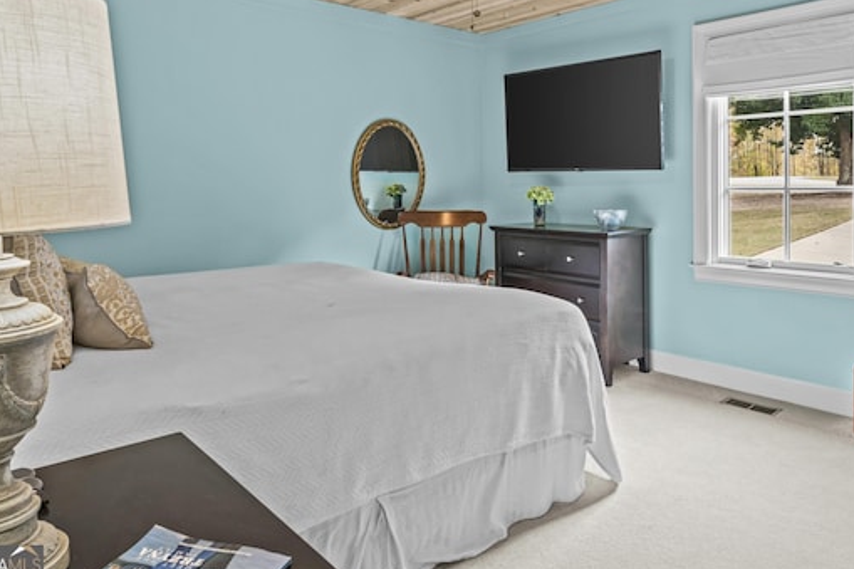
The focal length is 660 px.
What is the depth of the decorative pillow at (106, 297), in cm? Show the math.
Endpoints: (60, 257), (152, 345)
Real span ≈ 37.6 cm
Apparent span = sqrt((152 - 60)^2 + (345 - 257)^2) = 127 px
Depth = focal length * real span / apparent span = 660 * 37.6 / 127 = 195.4 cm
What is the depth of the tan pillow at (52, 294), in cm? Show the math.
Endpoints: (25, 234), (66, 366)
Real span ≈ 37.6 cm
Apparent span = sqrt((66 - 25)^2 + (366 - 234)^2) = 138 px
Depth = focal length * real span / apparent span = 660 * 37.6 / 138 = 179.8 cm
